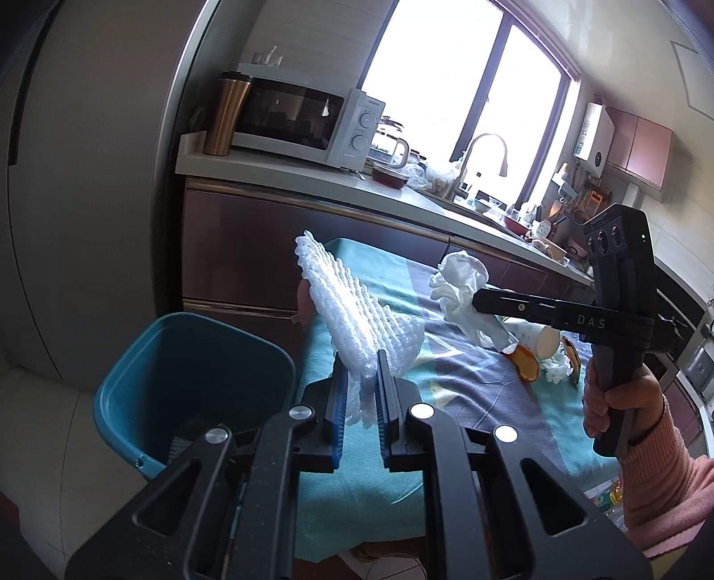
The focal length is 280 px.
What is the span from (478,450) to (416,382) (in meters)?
0.203

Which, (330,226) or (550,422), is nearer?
(550,422)

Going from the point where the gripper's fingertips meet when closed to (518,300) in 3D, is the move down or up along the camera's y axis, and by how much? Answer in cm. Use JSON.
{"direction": "up", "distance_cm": 2.6}

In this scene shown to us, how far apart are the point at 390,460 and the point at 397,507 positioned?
131mm

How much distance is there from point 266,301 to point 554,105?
2260 mm

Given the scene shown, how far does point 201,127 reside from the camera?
0.493 m

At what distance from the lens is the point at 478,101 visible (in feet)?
3.861

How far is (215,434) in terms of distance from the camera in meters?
0.064

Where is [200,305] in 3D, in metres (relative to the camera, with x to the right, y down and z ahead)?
(-0.428, 0.045, 0.651)

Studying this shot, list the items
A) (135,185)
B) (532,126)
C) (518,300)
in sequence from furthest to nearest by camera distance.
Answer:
1. (532,126)
2. (135,185)
3. (518,300)

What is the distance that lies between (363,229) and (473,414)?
0.523 metres

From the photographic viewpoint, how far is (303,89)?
0.586m

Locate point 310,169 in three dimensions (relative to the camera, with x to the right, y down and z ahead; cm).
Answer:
(-12.4, -30.4, 64.7)

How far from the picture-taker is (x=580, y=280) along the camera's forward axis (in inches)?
49.20

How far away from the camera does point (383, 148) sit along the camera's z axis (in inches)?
39.35

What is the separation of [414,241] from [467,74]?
1184mm

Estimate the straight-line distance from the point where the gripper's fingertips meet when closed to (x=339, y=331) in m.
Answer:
0.023

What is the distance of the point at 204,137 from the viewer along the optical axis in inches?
20.04

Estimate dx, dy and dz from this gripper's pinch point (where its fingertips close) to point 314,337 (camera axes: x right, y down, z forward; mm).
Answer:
(-46, 15, 148)

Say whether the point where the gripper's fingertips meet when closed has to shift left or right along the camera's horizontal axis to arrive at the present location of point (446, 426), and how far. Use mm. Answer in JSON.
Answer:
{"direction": "right", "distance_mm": 26}

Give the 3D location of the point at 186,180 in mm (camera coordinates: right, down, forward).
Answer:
(-376, -236, 477)

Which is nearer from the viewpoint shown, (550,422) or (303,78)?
(550,422)

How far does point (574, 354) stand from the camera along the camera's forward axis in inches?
13.92

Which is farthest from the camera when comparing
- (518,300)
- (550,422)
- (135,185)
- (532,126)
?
(532,126)

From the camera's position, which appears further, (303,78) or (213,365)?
(303,78)

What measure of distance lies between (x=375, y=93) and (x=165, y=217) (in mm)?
1090

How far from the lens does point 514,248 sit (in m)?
0.887
